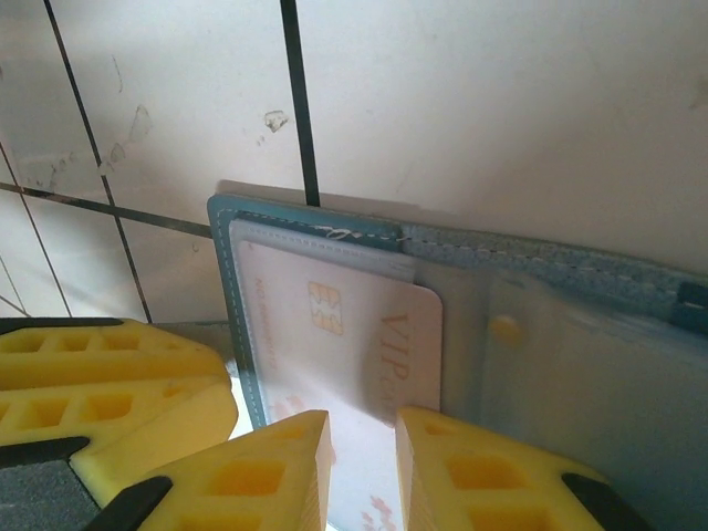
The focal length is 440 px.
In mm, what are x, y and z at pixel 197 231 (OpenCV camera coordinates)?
(-47, -12, 131)

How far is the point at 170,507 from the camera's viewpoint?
57mm

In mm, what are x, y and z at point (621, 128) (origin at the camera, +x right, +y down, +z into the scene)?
(36, -19, 58)

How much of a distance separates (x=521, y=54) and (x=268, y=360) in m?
0.09

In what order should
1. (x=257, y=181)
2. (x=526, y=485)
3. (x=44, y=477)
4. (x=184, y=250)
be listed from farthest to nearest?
(x=184, y=250) > (x=257, y=181) > (x=44, y=477) > (x=526, y=485)

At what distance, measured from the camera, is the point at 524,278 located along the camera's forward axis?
0.232 ft

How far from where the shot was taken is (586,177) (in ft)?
0.20

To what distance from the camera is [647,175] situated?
0.06 metres

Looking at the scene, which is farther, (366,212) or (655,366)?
(366,212)

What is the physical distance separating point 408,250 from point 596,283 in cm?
3.1

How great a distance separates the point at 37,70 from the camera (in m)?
0.15

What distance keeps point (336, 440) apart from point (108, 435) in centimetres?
5.4

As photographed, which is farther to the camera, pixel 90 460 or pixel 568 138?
pixel 90 460

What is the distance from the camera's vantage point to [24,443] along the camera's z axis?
85 mm

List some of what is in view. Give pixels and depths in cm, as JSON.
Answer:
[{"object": "pale pink card", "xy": [332, 343], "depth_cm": 10.1}]

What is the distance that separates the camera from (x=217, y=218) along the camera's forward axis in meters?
0.12

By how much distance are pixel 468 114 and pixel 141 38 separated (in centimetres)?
9.2

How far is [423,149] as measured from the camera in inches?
3.01
